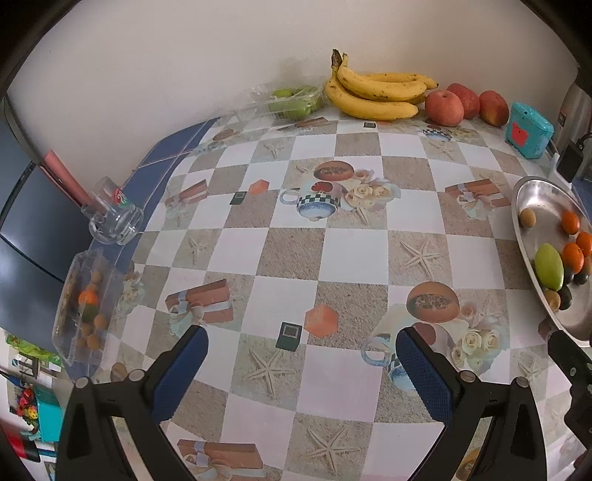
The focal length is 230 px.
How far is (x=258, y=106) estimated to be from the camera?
351 mm

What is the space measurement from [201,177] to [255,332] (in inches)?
11.34

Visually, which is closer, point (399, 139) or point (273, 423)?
point (273, 423)

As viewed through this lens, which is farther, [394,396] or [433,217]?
[433,217]

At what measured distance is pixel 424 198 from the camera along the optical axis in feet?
0.762

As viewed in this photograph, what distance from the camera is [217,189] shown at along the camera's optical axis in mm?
325

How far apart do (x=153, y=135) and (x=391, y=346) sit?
85.3 cm

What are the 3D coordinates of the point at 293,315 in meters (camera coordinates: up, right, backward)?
(-0.051, -0.006, -0.206)

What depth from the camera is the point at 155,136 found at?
1.857ft

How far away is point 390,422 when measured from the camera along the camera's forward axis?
0.460 feet

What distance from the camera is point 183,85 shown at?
42.0cm

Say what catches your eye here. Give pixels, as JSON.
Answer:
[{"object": "clear plastic tray", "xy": [70, 296]}]

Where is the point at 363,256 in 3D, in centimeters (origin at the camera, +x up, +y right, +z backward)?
(0.3, 6.3, -21.8)

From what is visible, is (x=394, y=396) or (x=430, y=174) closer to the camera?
(x=394, y=396)

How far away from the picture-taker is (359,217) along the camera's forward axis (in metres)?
0.242

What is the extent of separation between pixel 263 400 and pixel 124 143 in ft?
3.156

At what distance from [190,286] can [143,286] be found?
0.099m

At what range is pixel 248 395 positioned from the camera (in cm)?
17.9
